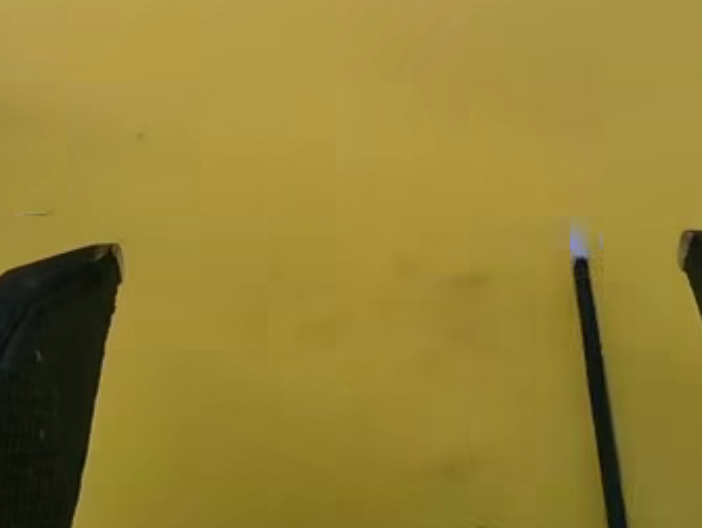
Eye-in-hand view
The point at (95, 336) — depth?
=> Somewhere near 9.4 centimeters.
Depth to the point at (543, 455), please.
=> About 13.3 centimeters.
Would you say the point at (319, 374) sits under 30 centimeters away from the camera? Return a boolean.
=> true
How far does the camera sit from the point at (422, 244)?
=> Maybe 15.6 centimeters.
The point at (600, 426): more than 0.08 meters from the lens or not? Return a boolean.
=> true
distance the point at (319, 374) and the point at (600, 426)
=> It's about 4.6 centimeters.
